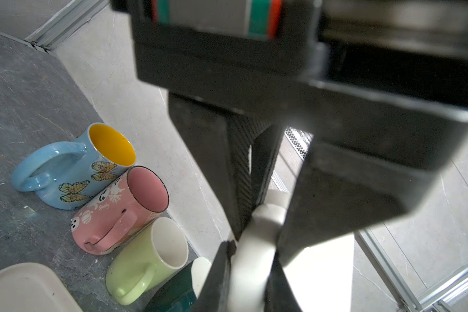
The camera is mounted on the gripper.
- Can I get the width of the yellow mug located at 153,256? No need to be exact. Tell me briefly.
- The yellow mug located at 153,256 is approximately 3 in in width.
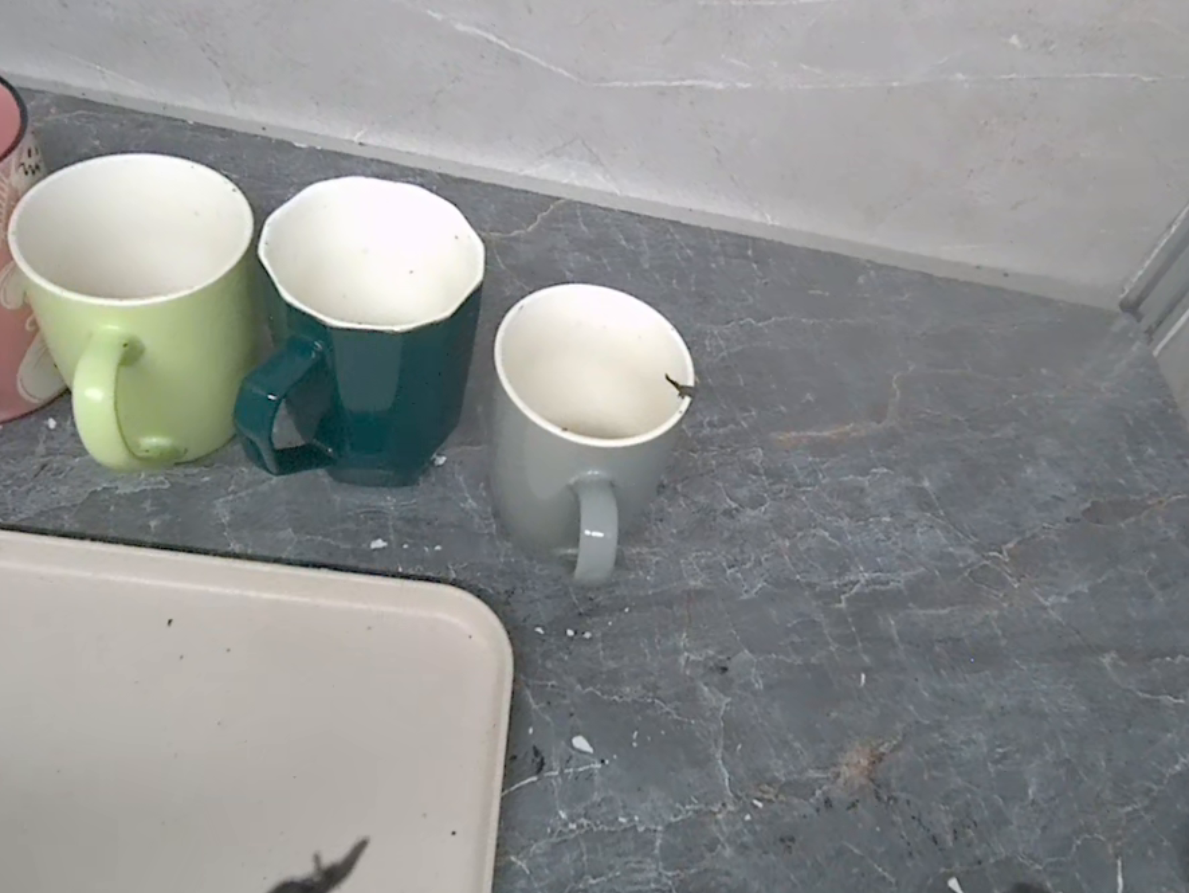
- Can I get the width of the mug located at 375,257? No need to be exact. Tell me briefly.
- The mug located at 375,257 is approximately 3 in in width.
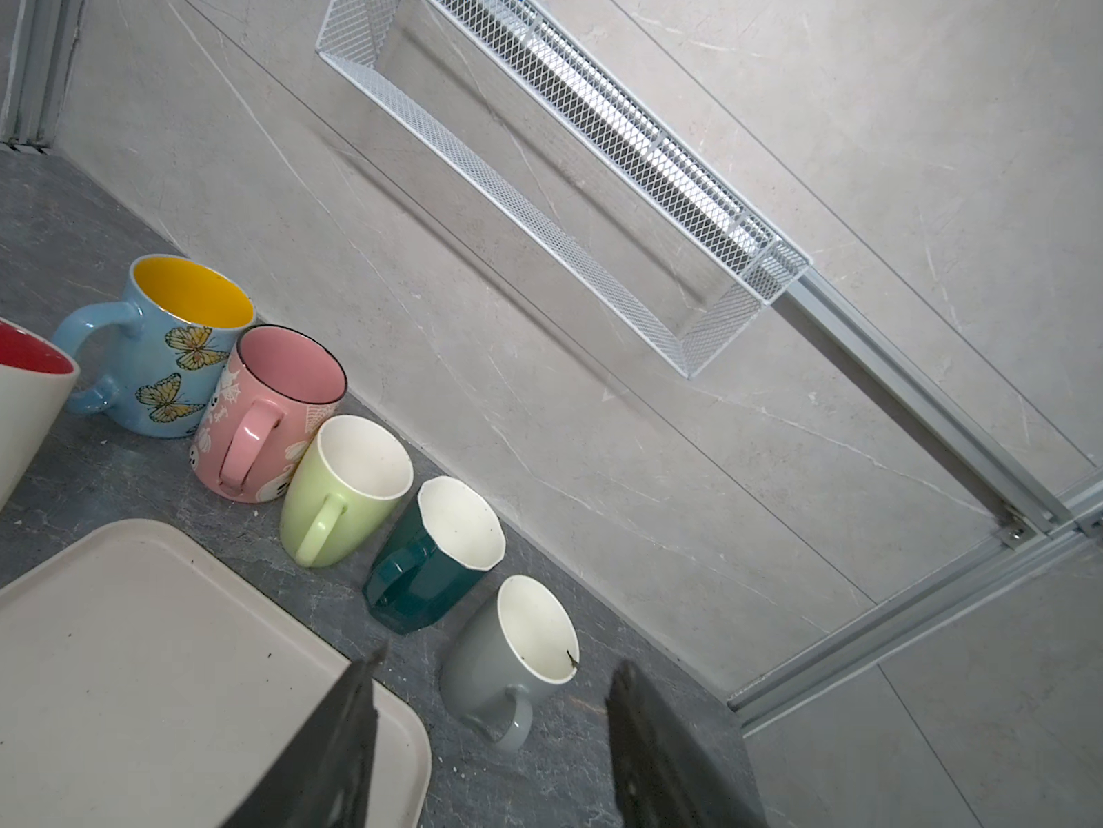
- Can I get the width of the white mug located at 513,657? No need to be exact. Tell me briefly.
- The white mug located at 513,657 is approximately 3 in in width.
